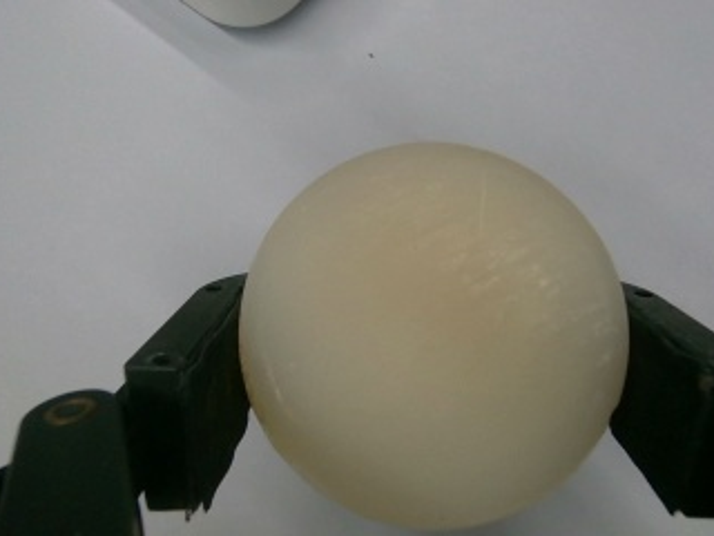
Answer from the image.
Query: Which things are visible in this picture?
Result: There is a cream-coloured ball-like object, a pair of dark gripper fingers, part of a whitish object at the top, and a tiny dark speck on a pale surface.
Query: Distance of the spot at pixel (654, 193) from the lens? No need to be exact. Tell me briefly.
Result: I'd estimate 15 centimetres.
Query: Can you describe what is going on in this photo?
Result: A smooth, round, cream-coloured object is held between two dark gripper fingers. Behind it is a plain, pale grey-white surface. Part of another whitish object peeks in at the top edge.
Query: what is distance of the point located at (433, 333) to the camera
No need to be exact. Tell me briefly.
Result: 7 centimetres from the camera.
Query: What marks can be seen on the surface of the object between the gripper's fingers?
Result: It has faint, pale streaks and scuff-like marks, mostly on its upper right side.
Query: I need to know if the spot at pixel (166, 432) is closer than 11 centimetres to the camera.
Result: Yep
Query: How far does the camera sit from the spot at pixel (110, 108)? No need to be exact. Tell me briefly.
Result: The spot at pixel (110, 108) sits about 17 centimetres away.
